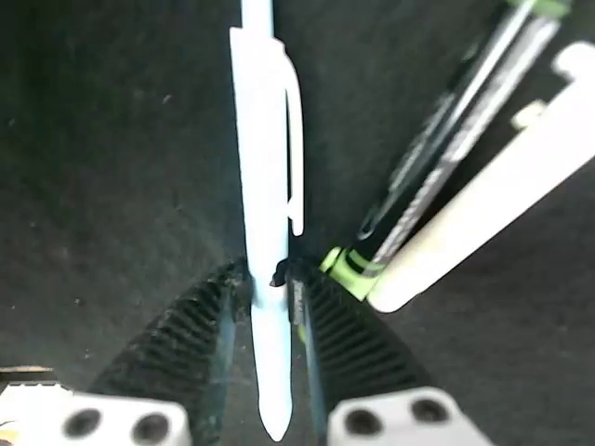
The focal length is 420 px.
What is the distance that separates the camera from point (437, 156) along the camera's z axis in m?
0.096

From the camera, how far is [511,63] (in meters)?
0.081

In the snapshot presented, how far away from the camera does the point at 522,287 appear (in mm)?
121

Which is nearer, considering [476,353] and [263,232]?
[263,232]

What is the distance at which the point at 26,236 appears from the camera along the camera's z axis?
15.5 centimetres

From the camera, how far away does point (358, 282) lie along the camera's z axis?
0.125 m

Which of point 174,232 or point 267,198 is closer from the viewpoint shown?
point 267,198

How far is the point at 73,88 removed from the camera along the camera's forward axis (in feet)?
0.363

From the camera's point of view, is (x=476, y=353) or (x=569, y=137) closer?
(x=569, y=137)

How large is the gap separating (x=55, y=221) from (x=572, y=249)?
0.523 ft

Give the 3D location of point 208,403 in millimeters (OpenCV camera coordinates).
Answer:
(-17, 38, 87)

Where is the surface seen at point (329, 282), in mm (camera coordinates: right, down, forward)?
(11, 18, 119)

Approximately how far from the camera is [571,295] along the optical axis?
0.119m

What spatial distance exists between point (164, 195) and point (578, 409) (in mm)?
164

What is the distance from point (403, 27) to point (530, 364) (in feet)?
0.389

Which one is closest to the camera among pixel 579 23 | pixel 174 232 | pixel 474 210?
pixel 579 23

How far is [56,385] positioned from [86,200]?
0.154m

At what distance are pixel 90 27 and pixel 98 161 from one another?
3.9cm

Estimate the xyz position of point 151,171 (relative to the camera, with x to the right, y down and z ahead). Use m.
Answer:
(-0.041, -0.014, 0.123)

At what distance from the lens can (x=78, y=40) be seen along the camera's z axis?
102 millimetres

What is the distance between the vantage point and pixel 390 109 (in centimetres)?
9.6

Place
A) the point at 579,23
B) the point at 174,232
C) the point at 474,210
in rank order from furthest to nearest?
the point at 174,232
the point at 474,210
the point at 579,23

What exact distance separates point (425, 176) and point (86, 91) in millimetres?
89
